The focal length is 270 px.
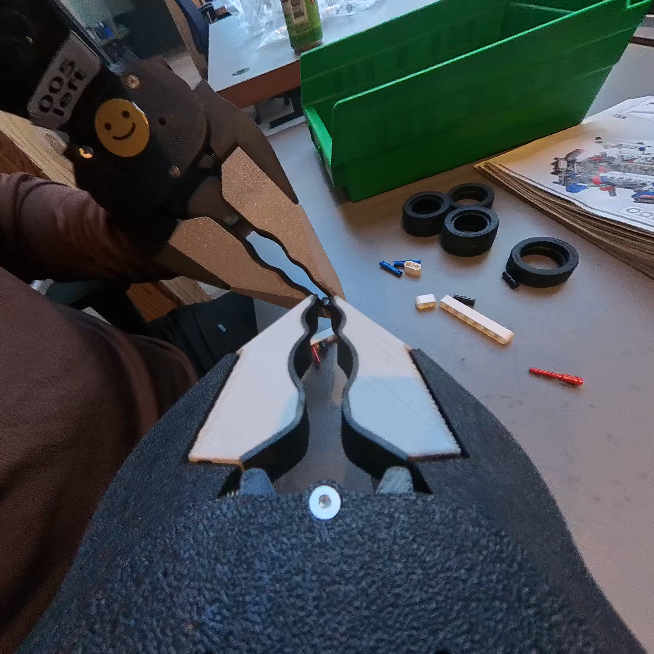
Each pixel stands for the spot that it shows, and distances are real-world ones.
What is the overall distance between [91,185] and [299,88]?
48.6 cm

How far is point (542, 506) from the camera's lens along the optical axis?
0.055 metres

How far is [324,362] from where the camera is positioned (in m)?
0.218

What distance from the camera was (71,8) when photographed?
3.356 meters

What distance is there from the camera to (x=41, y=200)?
248mm

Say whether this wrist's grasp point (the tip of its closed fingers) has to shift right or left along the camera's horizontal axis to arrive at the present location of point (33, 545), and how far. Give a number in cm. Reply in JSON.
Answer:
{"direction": "left", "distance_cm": 18.1}

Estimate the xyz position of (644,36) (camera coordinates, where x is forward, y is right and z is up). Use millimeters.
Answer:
(377, 437, 399)

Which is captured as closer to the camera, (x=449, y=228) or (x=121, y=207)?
(x=121, y=207)

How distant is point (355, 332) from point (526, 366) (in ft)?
0.469

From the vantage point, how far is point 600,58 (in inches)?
9.90

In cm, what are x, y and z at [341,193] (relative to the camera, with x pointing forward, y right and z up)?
(34.4, 1.9, 16.7)

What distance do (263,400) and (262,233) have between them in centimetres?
10.7

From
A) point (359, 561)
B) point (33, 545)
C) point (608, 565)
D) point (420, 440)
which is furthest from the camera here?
point (33, 545)

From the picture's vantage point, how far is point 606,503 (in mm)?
136

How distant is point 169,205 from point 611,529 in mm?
273

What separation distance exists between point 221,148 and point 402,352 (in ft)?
0.448

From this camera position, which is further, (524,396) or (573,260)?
(573,260)

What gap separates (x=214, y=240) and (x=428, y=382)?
130 mm

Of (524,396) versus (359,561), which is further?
(524,396)

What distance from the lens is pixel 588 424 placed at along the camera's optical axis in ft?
0.510

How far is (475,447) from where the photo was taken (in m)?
0.066

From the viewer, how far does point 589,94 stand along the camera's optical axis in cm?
27.7

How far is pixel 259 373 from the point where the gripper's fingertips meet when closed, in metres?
0.075

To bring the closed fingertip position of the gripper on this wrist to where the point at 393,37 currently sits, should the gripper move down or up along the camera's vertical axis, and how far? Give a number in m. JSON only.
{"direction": "up", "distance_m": 0.364}

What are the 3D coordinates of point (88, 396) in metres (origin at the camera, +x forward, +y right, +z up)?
(0.218, -0.190, -0.056)

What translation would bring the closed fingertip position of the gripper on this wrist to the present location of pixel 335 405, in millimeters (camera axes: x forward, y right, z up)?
(44, 6, -70)

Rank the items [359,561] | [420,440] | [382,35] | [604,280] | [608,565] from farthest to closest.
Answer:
[382,35] > [604,280] > [608,565] > [420,440] > [359,561]
